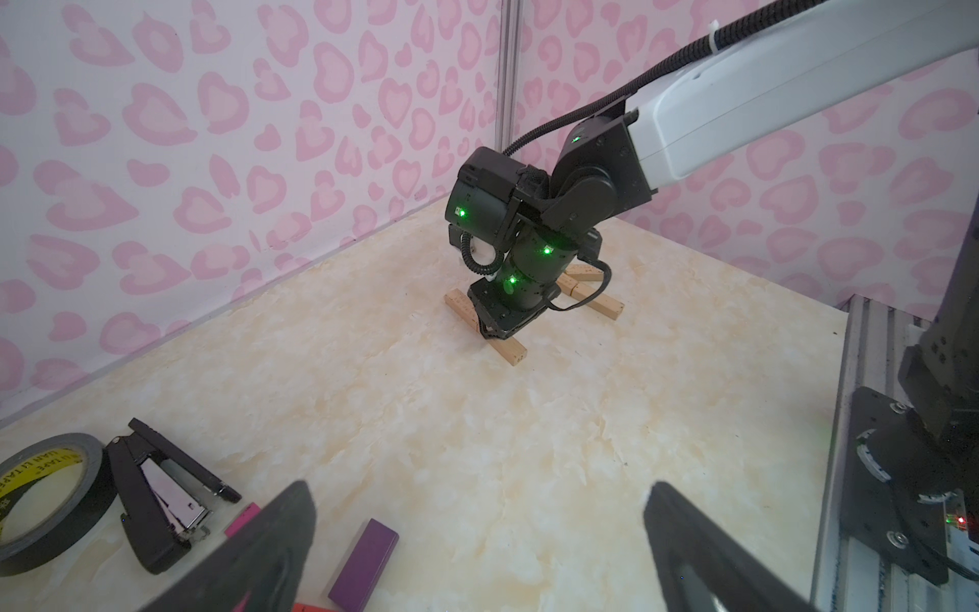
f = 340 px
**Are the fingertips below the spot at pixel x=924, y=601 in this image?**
no

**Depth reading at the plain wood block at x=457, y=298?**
roughly 520 millimetres

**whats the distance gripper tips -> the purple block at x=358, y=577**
roughly 271 millimetres

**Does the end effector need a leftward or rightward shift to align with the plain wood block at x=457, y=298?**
left

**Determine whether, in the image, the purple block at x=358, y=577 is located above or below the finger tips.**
below

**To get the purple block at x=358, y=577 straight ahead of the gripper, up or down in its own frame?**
down

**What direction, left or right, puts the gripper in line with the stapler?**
left

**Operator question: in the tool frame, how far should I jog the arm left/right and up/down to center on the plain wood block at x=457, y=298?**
33 millimetres to the left, 140 millimetres down

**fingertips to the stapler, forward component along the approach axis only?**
roughly 131 millimetres

